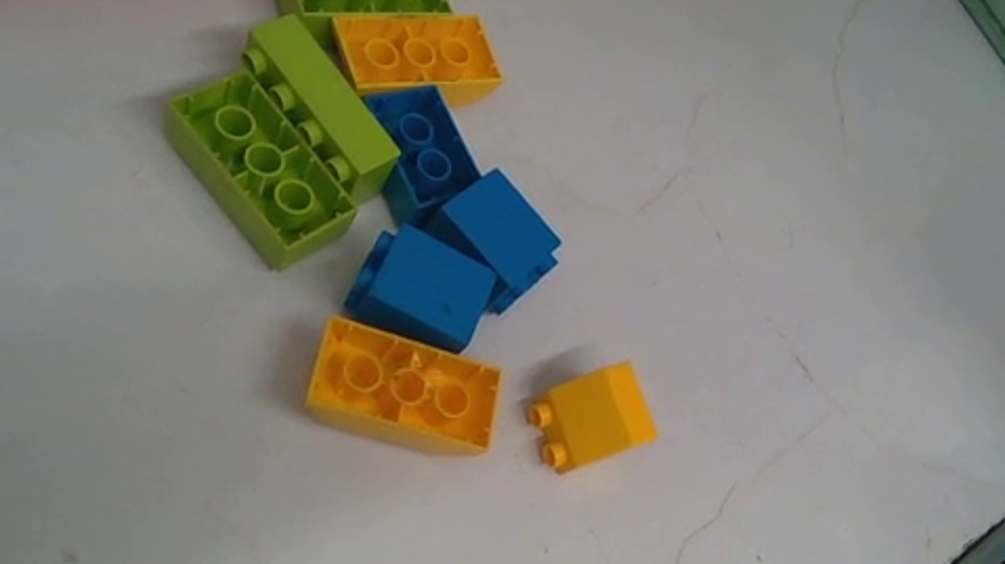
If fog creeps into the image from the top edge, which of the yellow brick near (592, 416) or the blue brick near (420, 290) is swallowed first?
the blue brick
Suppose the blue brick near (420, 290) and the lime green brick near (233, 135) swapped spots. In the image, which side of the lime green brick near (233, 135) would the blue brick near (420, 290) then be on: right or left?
left
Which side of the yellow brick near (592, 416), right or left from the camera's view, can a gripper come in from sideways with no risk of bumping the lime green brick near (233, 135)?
right
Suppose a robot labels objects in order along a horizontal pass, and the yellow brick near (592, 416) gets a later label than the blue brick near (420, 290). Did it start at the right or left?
left
